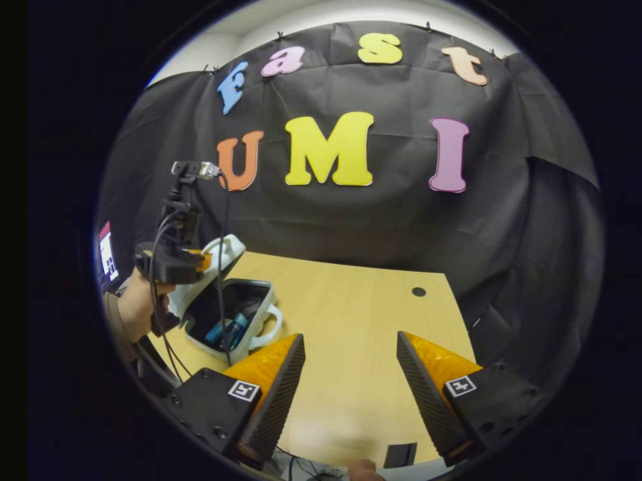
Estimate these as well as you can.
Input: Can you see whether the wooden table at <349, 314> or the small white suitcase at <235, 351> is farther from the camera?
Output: wooden table
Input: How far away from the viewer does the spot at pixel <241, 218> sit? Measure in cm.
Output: 102.9
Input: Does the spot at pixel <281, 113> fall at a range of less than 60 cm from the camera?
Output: No.
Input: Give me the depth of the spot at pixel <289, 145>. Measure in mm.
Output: 781
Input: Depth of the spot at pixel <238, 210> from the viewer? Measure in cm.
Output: 101.7
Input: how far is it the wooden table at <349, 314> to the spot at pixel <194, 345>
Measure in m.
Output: 0.506
